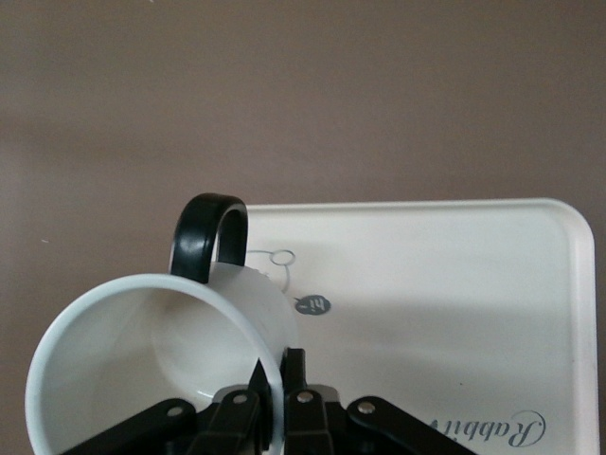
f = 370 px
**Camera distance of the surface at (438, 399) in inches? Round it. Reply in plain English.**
The distance between the camera and the surface at (438, 399) comes out to 11 inches.

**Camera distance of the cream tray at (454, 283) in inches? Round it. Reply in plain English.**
The distance between the camera and the cream tray at (454, 283) comes out to 11 inches.

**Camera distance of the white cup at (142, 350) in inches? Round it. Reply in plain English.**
The distance between the camera and the white cup at (142, 350) comes out to 7 inches.

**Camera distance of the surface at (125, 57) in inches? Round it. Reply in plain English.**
The distance between the camera and the surface at (125, 57) comes out to 12 inches.

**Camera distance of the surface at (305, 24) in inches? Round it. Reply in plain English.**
The distance between the camera and the surface at (305, 24) comes out to 12 inches.

